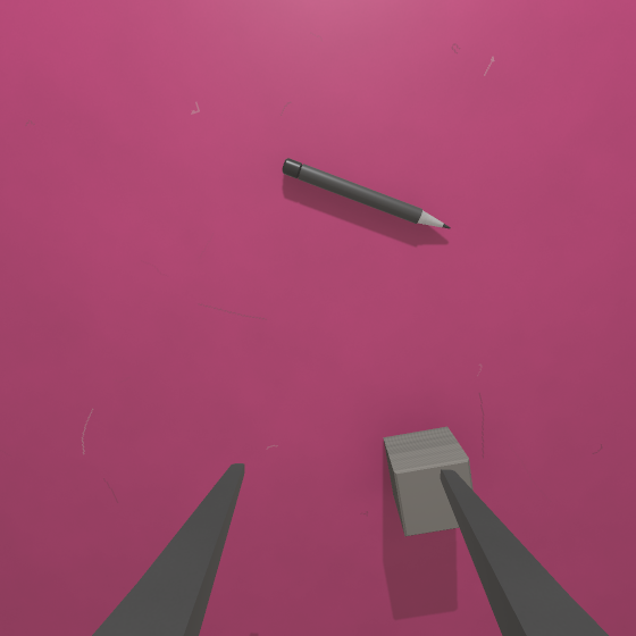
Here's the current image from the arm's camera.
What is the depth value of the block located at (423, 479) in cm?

19.6 cm.

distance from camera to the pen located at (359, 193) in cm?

19.9 cm.

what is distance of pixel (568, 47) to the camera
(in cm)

19.3 cm.

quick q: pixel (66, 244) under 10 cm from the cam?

No.

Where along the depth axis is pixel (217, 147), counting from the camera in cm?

20.3 cm.

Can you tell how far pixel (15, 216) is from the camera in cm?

21.0 cm.

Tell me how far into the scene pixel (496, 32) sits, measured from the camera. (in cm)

19.2 cm.

